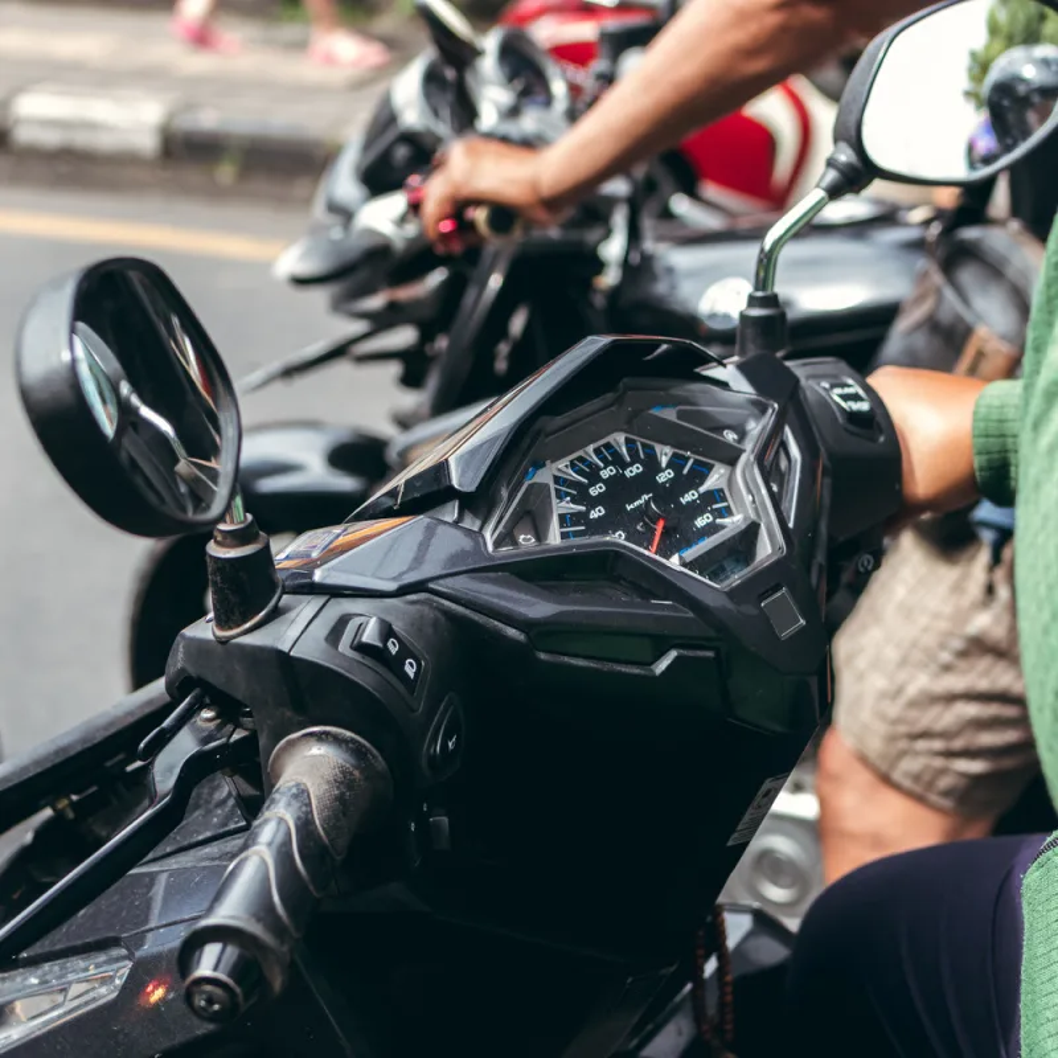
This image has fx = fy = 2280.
nearer the camera, the green sweater sleeve near (997,441) or the black handlebar grip near (281,870)	The black handlebar grip.
the black handlebar grip near (281,870) real width	3.6 cm.
required jaw opening for the mirror housing near (130,398)	8.7 cm.
distance from the green sweater sleeve near (997,441) to the black handlebar grip near (281,870)	53.2 cm.
